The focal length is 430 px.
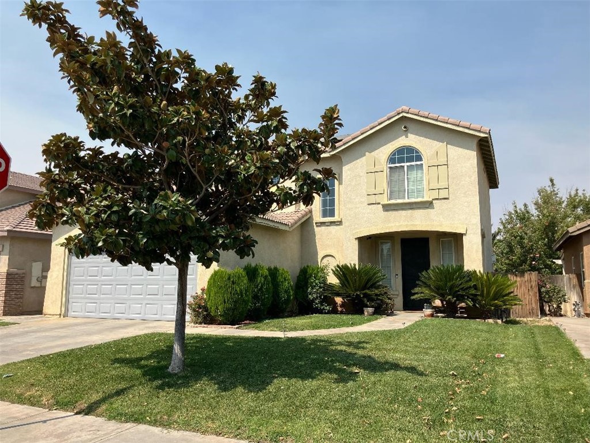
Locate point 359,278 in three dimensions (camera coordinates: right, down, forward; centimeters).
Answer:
(217, 191, 1429)

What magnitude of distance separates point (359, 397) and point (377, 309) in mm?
9703

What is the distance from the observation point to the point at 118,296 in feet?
46.8

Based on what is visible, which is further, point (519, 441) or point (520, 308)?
point (520, 308)

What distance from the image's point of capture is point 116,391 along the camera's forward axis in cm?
583

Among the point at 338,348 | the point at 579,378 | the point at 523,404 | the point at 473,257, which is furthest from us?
the point at 473,257

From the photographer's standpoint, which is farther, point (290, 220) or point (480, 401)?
point (290, 220)

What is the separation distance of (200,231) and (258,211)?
5.61 ft

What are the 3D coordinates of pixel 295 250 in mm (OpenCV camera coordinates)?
(13, 1167, 16984)

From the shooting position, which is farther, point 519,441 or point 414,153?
point 414,153

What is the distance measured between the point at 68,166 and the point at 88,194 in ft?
1.58

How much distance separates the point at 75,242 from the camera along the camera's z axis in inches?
223

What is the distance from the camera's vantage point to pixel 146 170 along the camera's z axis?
6880 mm

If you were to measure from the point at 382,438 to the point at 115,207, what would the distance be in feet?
13.7

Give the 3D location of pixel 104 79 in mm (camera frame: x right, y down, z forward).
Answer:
(-2720, -2017, 6111)

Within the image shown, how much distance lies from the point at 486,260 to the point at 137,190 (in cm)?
1363

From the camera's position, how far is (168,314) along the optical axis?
1340 cm

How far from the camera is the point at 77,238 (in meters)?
5.61

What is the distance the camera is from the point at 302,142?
255 inches

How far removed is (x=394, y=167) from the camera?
15939 millimetres

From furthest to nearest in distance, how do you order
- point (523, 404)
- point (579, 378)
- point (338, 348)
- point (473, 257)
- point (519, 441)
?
point (473, 257), point (338, 348), point (579, 378), point (523, 404), point (519, 441)

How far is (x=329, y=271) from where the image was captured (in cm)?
1669

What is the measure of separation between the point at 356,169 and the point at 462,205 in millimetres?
4121
